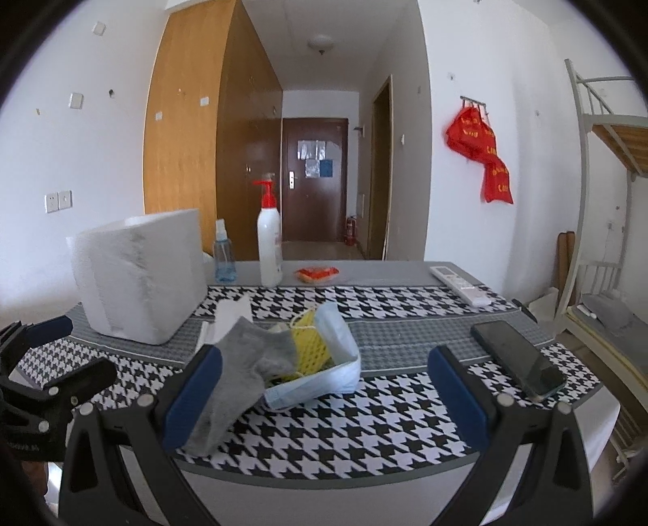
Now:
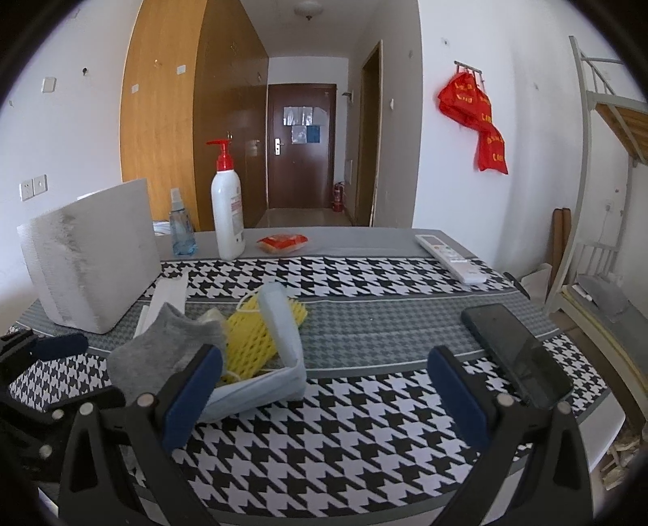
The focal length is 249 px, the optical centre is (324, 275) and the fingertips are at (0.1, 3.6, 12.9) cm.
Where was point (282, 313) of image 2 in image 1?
[339, 325]
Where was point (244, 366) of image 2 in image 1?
[306, 368]
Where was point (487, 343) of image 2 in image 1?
[492, 350]
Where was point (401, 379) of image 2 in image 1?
[426, 376]
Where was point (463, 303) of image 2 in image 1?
[471, 321]
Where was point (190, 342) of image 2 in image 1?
[267, 347]
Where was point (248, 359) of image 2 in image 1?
[308, 363]
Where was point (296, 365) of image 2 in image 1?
[355, 361]
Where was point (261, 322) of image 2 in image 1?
[315, 335]
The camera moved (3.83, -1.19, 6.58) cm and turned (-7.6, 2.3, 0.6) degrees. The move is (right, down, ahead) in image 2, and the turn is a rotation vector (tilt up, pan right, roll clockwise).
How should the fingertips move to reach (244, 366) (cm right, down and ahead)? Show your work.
In image 1: (306, 368)
Lens distortion: too large to triangulate
Depth by eye ≈ 18.9 cm
Right of the camera ≈ -6.6 cm
Down from the camera ≈ 7.6 cm
From the fingertips = (right, down, depth) - fingertips = (-6.6, 7.6, 18.9) - (0.1, 3.6, 12.9) = (-6.7, 4.0, 6.0) cm
Would the fingertips close on that exact spot? no
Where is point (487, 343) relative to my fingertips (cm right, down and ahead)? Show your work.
In image 1: (492, 350)
Lens distortion: too large to triangulate
Depth by eye ≈ 21.3 cm
Right of the camera ≈ 17.2 cm
Down from the camera ≈ 7.2 cm
From the fingertips = (right, down, depth) - fingertips = (17.2, 7.2, 21.3) - (0.1, 3.6, 12.9) = (17.1, 3.6, 8.4) cm
Would the fingertips close on that exact spot? no
